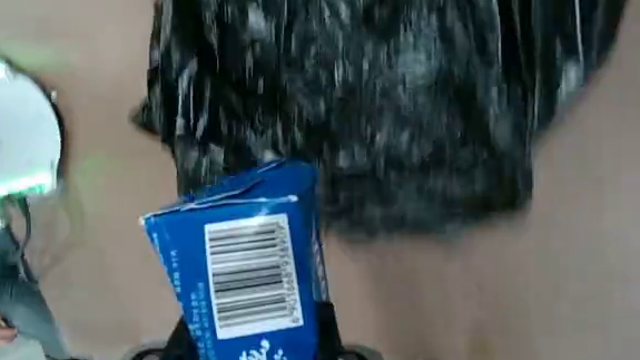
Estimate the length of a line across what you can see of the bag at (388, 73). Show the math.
True span ≈ 35.9 cm
Opposite edges: (147, 73), (592, 73)
Apparent span = 592 - 147 = 445 px
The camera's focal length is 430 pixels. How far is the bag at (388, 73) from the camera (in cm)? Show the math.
Distance from the camera = focal length · true span / apparent span = 430 · 35.9 / 445 = 34.7 cm
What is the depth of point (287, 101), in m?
0.402
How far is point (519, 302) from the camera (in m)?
0.367
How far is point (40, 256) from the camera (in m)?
0.715
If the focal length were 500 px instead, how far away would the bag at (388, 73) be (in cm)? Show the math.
Distance from the camera = focal length · true span / apparent span = 500 · 35.9 / 445 = 40.3 cm
